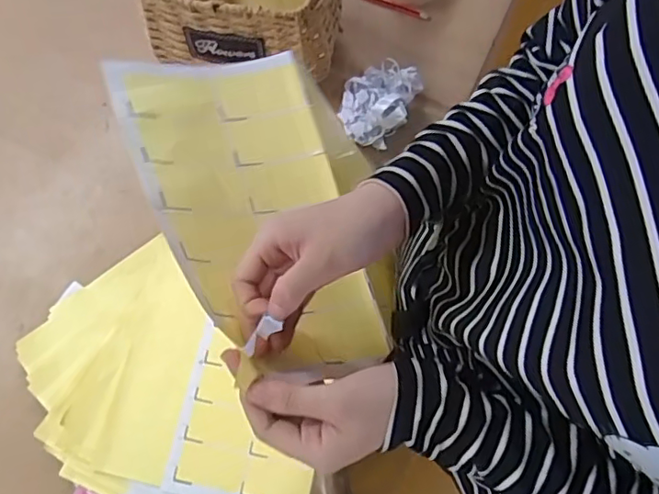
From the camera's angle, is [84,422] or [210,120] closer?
[210,120]

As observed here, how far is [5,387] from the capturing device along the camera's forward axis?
700 mm

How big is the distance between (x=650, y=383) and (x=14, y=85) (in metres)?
0.88

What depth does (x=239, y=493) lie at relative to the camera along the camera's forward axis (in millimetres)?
661

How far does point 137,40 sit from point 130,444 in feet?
1.84

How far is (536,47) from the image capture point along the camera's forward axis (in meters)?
0.44

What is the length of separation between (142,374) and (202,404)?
0.09 m

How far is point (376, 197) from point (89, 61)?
25.19 inches

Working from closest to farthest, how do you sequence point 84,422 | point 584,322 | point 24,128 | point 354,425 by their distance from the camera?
point 584,322, point 354,425, point 84,422, point 24,128

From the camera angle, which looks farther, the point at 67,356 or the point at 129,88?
the point at 67,356

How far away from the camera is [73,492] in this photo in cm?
67.6

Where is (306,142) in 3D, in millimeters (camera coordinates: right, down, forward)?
(-21, -95, 516)

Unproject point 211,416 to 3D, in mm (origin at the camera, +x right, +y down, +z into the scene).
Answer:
(-145, 208, 689)

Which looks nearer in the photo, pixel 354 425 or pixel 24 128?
pixel 354 425

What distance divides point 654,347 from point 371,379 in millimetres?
157

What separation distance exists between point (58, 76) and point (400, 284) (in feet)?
2.05

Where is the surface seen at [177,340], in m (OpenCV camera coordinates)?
(-0.193, 0.118, 0.711)

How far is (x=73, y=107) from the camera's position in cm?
81.1

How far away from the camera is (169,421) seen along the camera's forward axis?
2.245 ft

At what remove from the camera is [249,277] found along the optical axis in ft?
1.22

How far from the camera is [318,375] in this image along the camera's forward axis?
39.3cm

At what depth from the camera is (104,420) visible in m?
0.67

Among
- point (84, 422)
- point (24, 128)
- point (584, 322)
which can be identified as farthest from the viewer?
point (24, 128)
